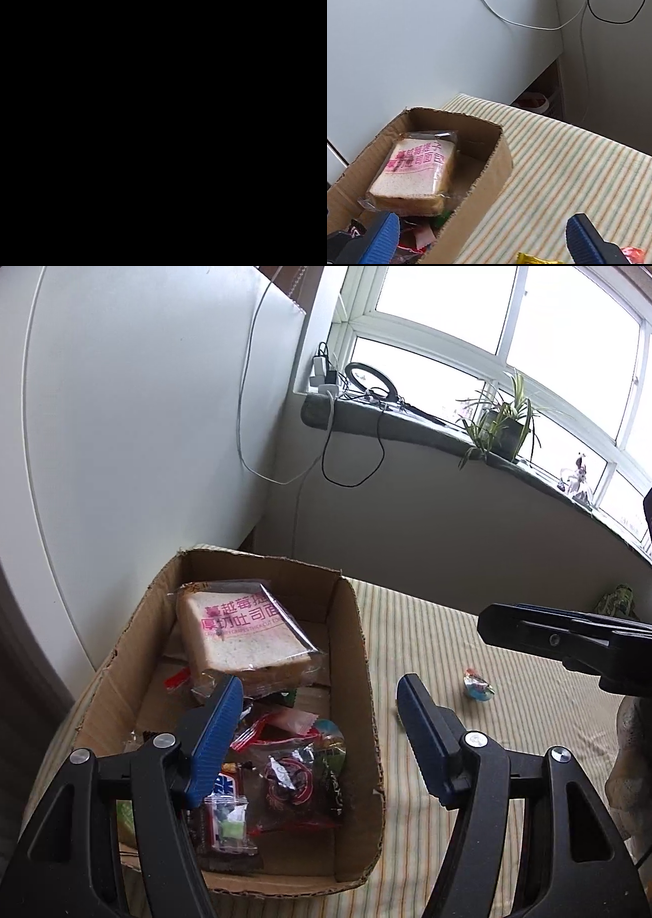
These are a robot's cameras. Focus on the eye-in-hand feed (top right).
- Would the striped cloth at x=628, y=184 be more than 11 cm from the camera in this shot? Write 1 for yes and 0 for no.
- 1
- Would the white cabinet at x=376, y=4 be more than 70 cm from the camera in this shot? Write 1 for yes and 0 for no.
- 0
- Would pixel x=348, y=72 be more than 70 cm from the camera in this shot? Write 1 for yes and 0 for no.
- 0
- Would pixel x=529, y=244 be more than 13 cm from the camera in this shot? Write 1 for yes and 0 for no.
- 1
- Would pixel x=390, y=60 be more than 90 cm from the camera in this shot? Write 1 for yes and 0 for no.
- 0
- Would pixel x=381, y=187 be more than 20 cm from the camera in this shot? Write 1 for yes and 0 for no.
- 1
